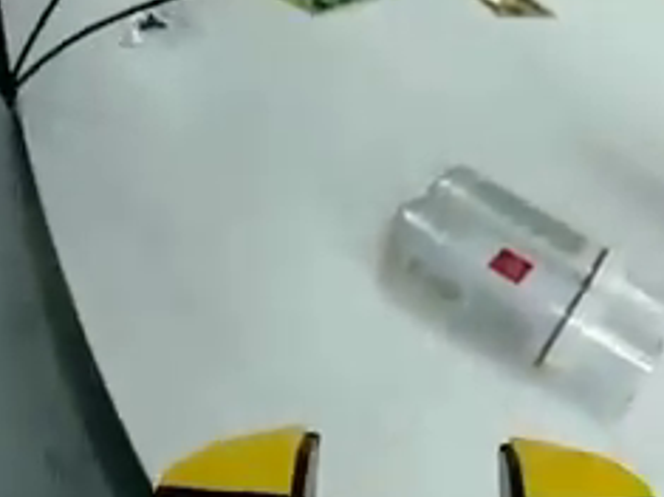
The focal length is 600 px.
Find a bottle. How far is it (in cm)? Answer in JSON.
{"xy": [521, 283], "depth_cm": 22.2}
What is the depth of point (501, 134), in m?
0.355
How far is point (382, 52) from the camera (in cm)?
41.1
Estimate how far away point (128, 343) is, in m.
0.207
